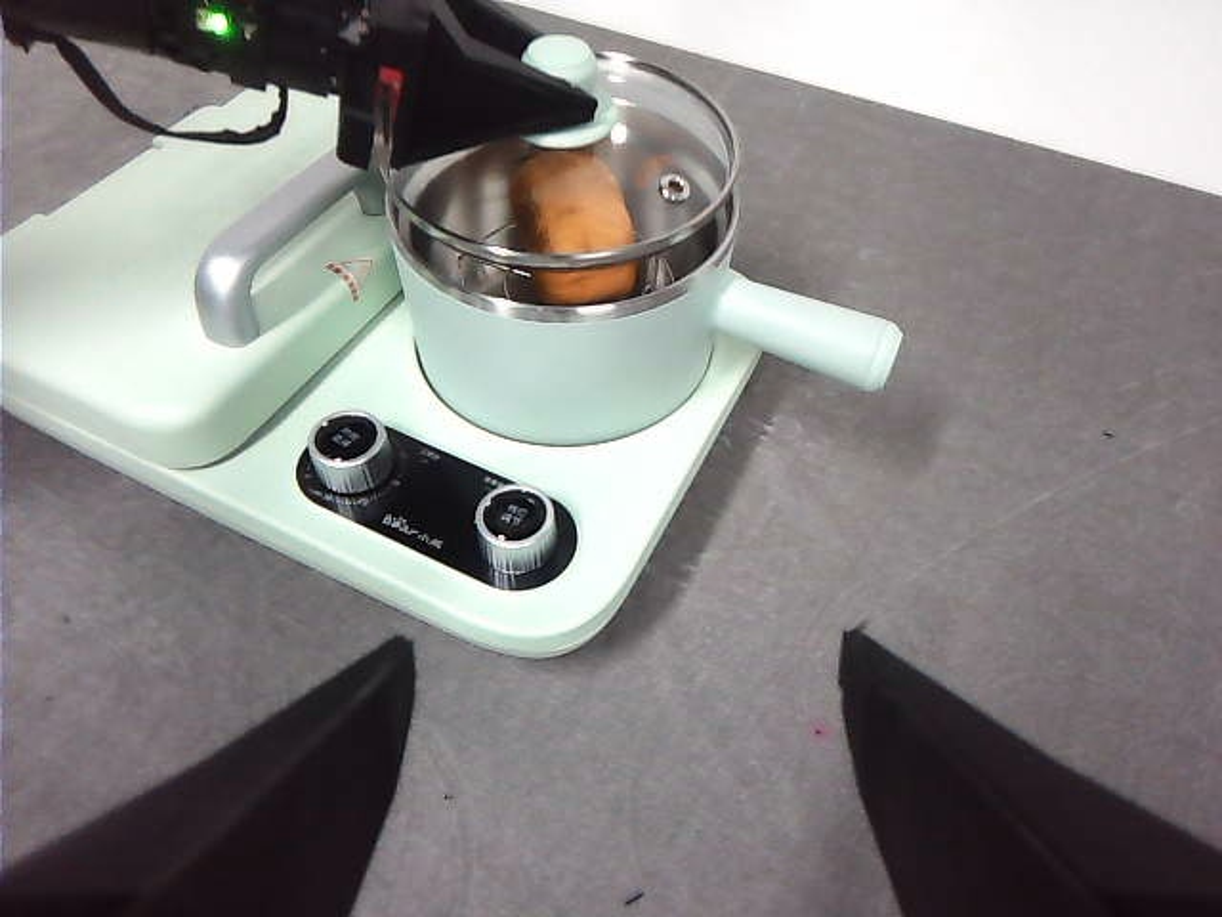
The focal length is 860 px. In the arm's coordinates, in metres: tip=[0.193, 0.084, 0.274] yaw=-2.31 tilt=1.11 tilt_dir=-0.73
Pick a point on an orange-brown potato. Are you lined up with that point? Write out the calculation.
Orange-brown potato: pixel (575, 220)
Where the gripper would land if lowered straight down: below the image
Gap right in the image ≈ -0.025 m
Gap up in the image ≈ 0.255 m
Image right, in the arm's axes = (cos(yaw), sin(yaw)) = (cos(-2.31), sin(-2.31)) = (-0.674, -0.739)
Image up, in the arm's axes = (-sin(yaw), cos(yaw)) = (0.739, -0.674)
Move = gap right * image right + gap up * image up = -0.025 * (-0.674, -0.739) + 0.255 * (0.739, -0.674) = (0.205, -0.153) m
Goal = tip + move = (0.193, 0.084) + (0.205, -0.153) = (0.398, -0.069) m
Distance to move = sqrt(0.205^2 + (-0.153)^2) = 0.256 m
Lined up (within 0.02 m)? 0.256 >= 0.02, so no
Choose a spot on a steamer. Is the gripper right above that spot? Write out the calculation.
Steamer: pixel (554, 354)
Where the gripper would land if lowered straight down: below the image
Gap right in the image ≈ -0.034 m
Gap up in the image ≈ 0.209 m
Image right, in the arm's axes = (cos(yaw), sin(yaw)) = (cos(-2.31), sin(-2.31)) = (-0.674, -0.739)
Image up, in the arm's axes = (-sin(yaw), cos(yaw)) = (0.739, -0.674)
Move = gap right * image right + gap up * image up = -0.034 * (-0.674, -0.739) + 0.209 * (0.739, -0.674) = (0.177, -0.116) m
Goal = tip + move = (0.193, 0.084) + (0.177, -0.116) = (0.370, -0.032) m
Distance to move = sqrt(0.177^2 + (-0.116)^2) = 0.212 m
Lined up (within 0.02 m)? 0.212 >= 0.02, so no
